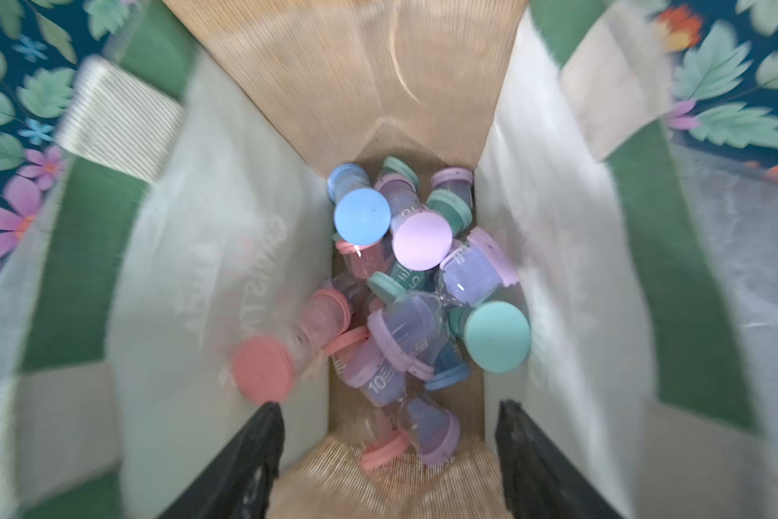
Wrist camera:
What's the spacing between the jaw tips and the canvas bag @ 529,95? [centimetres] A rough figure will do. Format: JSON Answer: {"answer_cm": 16}
